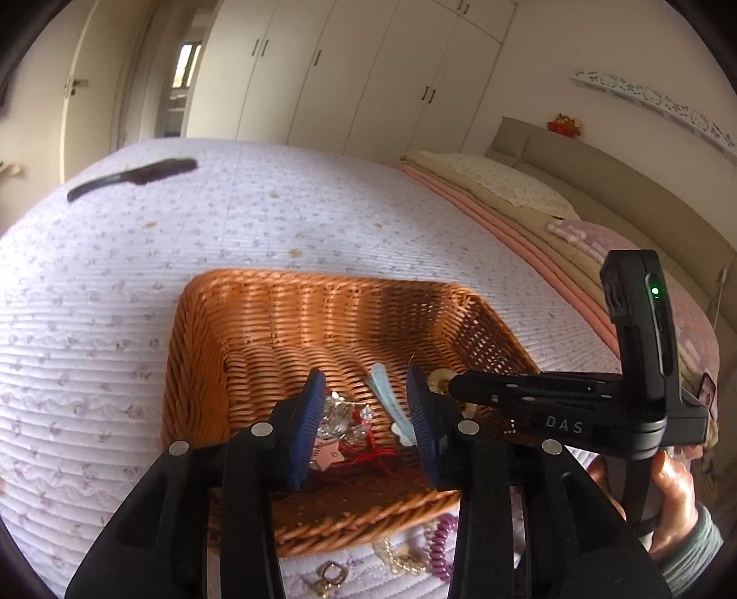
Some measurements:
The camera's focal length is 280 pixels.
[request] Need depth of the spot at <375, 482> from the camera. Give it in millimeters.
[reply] 153
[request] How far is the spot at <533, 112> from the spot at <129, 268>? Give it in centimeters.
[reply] 222.0
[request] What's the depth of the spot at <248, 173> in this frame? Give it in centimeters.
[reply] 60.4
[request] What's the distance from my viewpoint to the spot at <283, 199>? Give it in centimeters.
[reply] 51.7
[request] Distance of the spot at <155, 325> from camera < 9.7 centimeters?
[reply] No.
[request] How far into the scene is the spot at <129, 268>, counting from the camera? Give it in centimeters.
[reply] 23.6
